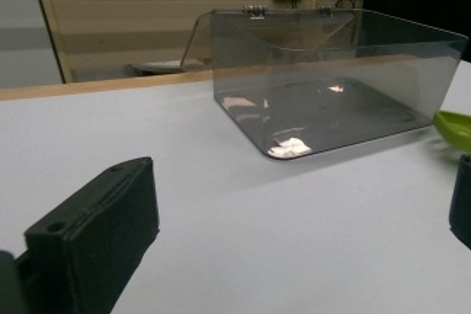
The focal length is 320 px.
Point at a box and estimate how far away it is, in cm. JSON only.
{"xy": [333, 76], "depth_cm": 25.3}
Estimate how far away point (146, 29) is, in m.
1.306
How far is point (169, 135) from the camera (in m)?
0.302
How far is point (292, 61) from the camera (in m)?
0.232
